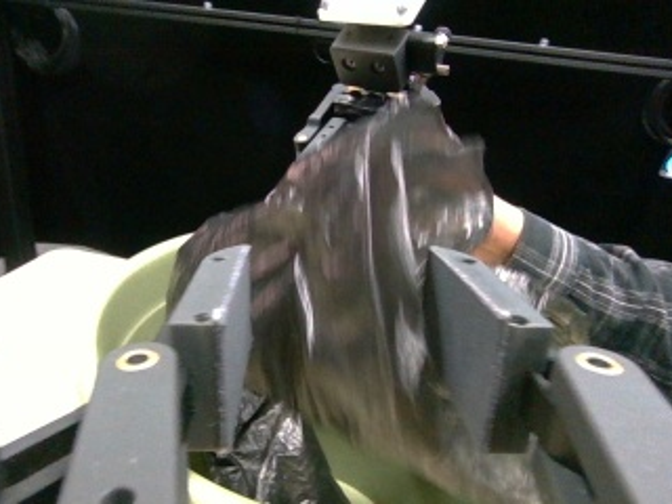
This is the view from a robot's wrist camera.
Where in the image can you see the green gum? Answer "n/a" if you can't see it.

n/a

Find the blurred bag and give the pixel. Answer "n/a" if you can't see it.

(358, 240)

